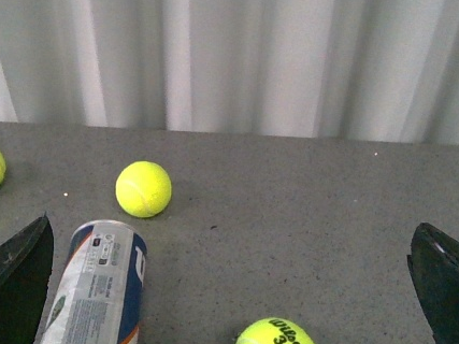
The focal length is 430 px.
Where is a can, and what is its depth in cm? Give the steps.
Position in the image: (95, 315)
Endpoints: (53, 302), (141, 314)
Apparent size = √((141 - 53)² + (314 - 302)²) = 89 px
Physical size ≈ 7.4 cm
Depth = focal length × physical size / apparent size = 430 × 7.4 / 89 = 35.8 cm
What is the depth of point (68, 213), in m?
0.54
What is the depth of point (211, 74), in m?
0.68
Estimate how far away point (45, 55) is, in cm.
70.8
